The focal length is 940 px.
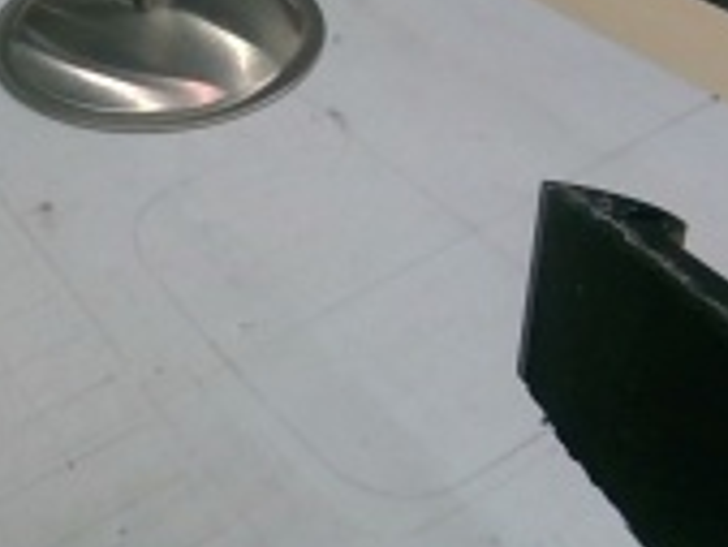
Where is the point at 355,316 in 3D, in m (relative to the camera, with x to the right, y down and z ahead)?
(-0.004, 0.013, 0.295)

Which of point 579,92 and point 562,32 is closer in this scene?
point 579,92

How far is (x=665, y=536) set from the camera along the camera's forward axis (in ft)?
0.290

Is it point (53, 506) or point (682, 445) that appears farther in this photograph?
point (53, 506)

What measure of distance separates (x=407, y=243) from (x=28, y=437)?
13.8 cm

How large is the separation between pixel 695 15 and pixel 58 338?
312 mm

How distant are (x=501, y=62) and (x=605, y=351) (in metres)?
0.320

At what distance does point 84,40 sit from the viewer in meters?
0.376

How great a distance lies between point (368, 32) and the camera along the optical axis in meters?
0.410

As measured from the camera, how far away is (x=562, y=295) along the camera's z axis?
10.1 centimetres

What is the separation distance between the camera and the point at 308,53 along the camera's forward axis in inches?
15.34

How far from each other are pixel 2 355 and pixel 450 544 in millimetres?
137

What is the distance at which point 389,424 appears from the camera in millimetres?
269

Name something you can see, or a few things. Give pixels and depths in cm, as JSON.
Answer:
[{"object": "stand", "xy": [152, 23], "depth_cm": 38.2}]

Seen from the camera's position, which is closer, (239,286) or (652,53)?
(239,286)

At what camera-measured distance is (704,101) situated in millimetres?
388

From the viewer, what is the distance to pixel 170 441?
0.256m

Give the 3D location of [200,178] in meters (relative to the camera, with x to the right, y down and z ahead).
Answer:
(-0.059, -0.034, 0.334)
